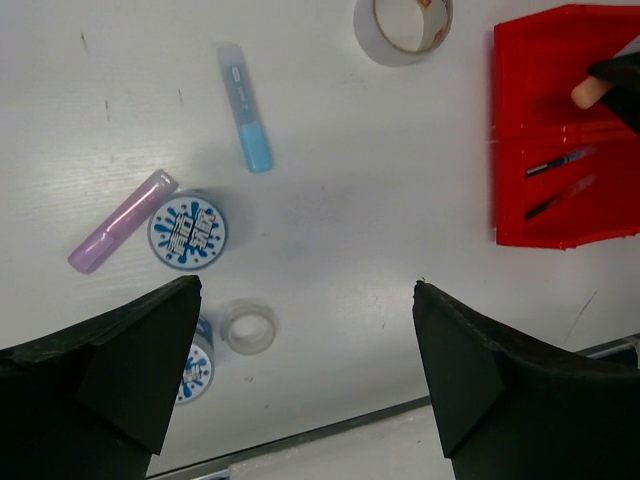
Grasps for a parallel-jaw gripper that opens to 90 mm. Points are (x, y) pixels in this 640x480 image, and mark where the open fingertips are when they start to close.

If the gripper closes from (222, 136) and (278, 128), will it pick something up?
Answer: Yes

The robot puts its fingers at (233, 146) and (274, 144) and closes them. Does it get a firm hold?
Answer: Yes

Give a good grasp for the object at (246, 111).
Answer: [[227, 138], [272, 127]]

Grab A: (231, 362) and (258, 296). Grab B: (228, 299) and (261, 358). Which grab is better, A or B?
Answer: B

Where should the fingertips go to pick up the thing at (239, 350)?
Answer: [[224, 296], [273, 355]]

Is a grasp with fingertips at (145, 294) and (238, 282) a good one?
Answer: No

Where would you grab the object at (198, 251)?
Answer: [[139, 217], [237, 239]]

